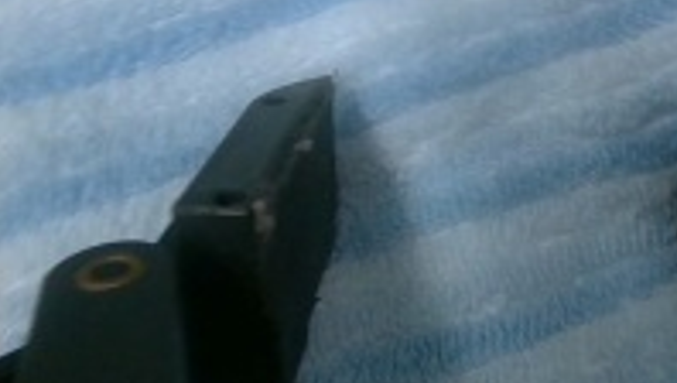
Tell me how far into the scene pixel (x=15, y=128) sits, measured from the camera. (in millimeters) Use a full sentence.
Pixel (x=15, y=128) sits 132 millimeters from the camera.

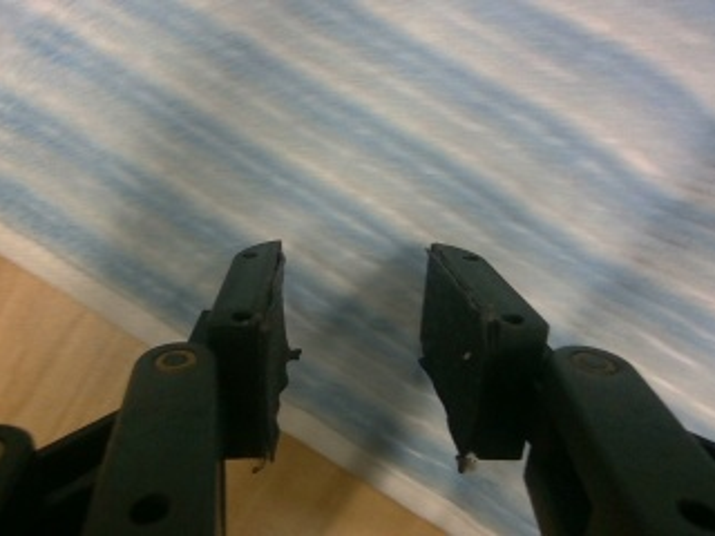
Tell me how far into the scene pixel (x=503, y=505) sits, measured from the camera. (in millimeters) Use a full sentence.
Pixel (x=503, y=505) sits 125 millimeters from the camera.

